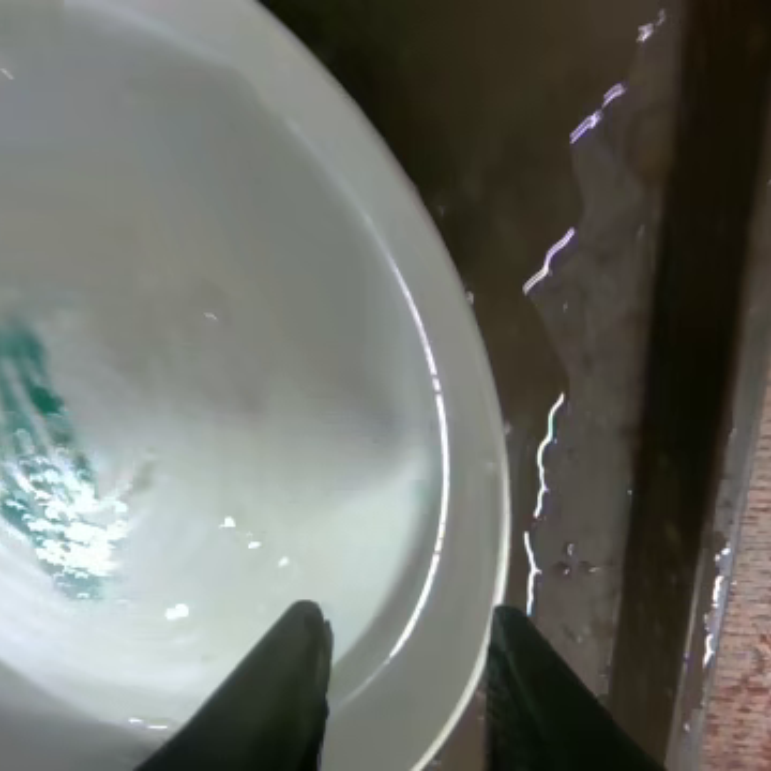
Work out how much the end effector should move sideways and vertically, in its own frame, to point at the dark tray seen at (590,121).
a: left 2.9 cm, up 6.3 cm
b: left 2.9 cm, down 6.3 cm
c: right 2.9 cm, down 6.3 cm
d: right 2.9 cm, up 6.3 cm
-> d: right 2.9 cm, up 6.3 cm
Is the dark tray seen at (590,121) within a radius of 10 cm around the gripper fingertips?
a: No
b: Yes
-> b: Yes
